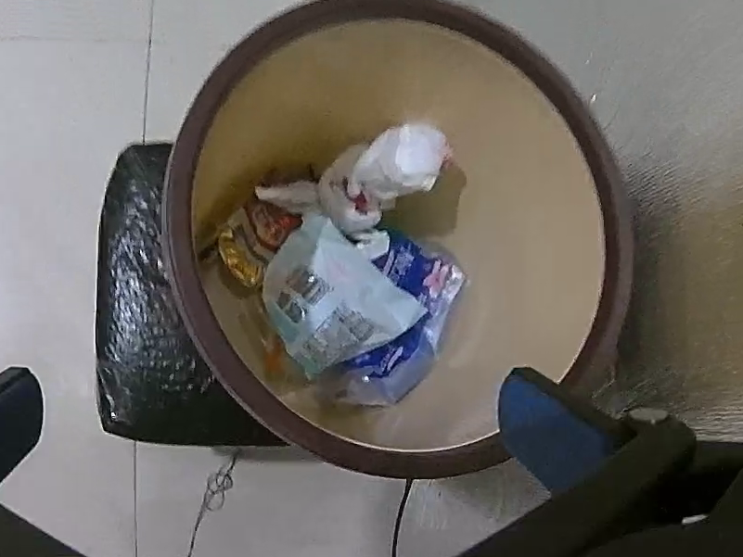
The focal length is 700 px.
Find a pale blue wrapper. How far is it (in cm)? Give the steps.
Position in the image: (338, 298)
Edges: (273, 257), (372, 348)
Size in the image = sqrt((372 - 273)^2 + (348 - 257)^2) = 134 px
Real size ≈ 9.5 cm
Depth = focal length * real size / size in the image = 700 * 9.5 / 134 = 49.6 cm
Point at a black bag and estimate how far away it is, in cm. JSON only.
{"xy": [143, 308], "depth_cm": 56.8}
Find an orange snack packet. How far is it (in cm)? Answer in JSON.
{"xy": [249, 247], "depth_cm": 50.6}
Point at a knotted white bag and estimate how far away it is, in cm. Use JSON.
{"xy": [403, 164], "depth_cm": 44.3}
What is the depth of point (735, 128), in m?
0.356
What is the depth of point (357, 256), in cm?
46.6
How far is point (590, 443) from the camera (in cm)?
10.2
